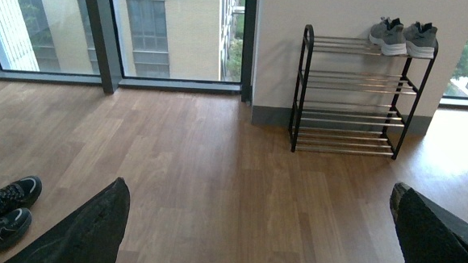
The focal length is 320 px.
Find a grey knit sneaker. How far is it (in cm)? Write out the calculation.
Position in the image: (386, 35)
Opposite edges: (387, 18), (387, 55)
Apparent size = 55 - 18 = 37 px
Real size: about 13.3 cm
Distance = focal length * real size / apparent size = 320 * 13.3 / 37 = 115.0 cm
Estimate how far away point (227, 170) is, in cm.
119.6
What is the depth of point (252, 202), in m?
1.066
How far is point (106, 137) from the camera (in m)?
1.349
